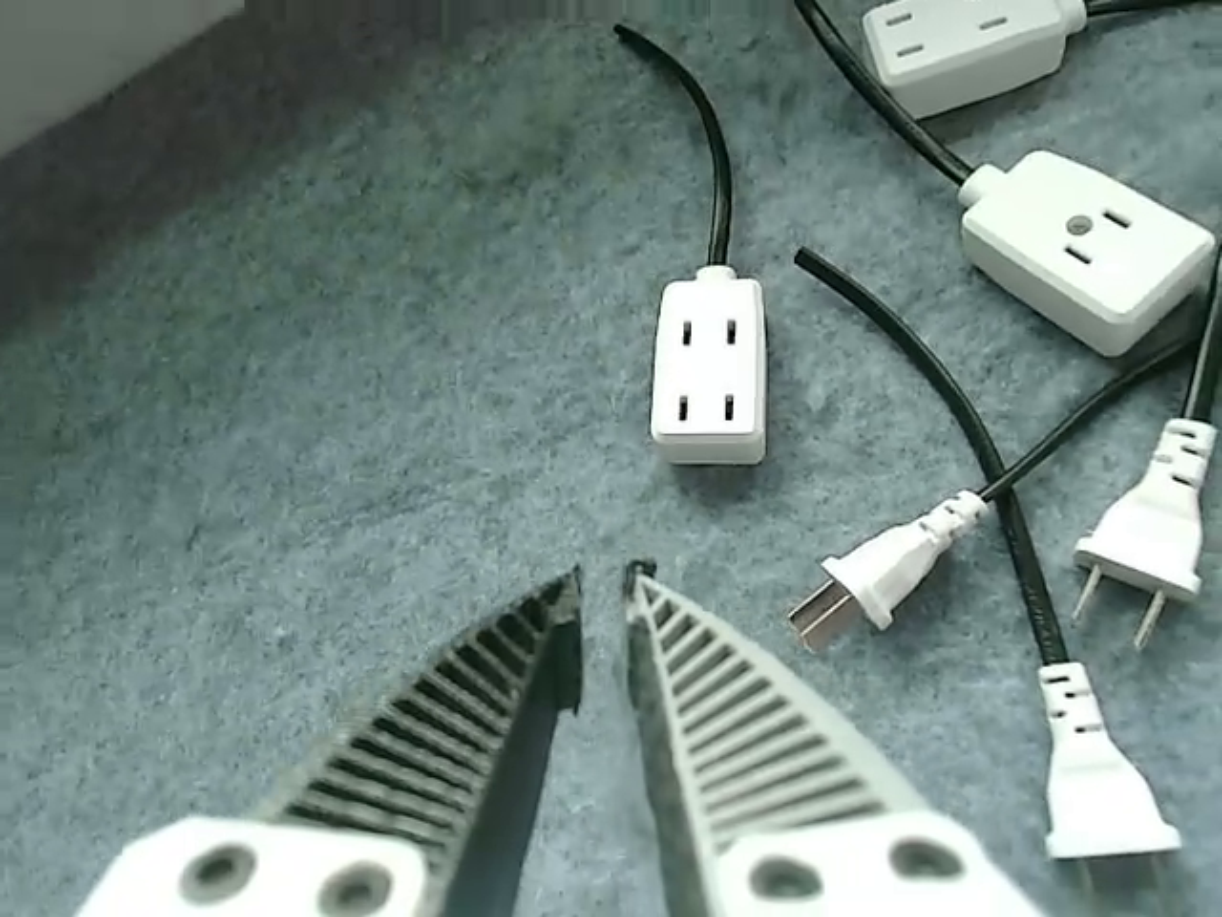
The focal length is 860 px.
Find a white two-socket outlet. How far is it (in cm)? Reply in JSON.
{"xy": [1093, 253], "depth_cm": 19.8}
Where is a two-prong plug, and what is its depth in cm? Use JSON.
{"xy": [1148, 535], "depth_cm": 18.4}
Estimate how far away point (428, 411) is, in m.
0.29
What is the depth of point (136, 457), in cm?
34.4
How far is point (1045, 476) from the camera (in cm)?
20.6
